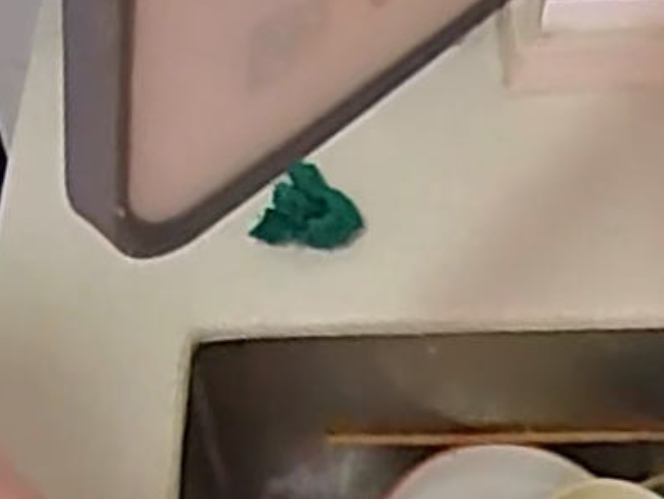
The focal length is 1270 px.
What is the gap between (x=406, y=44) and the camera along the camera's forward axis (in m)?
0.477

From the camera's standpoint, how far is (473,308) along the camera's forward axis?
0.730 metres

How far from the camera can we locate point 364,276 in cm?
74.2

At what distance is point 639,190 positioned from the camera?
2.528 feet

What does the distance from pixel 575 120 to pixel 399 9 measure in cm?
36.9

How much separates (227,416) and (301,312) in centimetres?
12.7

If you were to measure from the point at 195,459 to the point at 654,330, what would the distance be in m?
0.315

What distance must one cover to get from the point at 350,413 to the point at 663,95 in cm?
29.3

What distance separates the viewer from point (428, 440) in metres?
0.838

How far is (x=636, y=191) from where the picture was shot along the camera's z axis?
0.769m

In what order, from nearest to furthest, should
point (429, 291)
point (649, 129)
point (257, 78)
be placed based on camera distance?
point (257, 78) < point (429, 291) < point (649, 129)

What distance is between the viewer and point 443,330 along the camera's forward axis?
0.730m

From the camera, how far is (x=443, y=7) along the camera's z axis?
1.578 feet

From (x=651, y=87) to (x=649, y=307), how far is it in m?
0.169

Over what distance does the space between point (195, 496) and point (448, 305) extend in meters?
0.257

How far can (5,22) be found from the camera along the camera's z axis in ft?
3.711

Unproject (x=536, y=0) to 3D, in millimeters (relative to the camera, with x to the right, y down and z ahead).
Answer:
(128, -156, 791)

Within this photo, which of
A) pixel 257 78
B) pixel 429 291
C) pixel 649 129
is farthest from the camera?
pixel 649 129

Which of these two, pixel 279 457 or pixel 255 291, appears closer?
pixel 255 291

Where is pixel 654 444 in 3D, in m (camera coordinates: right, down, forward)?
(0.215, 0.129, 0.843)

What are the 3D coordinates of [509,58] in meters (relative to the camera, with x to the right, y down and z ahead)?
(0.114, -0.123, 0.815)
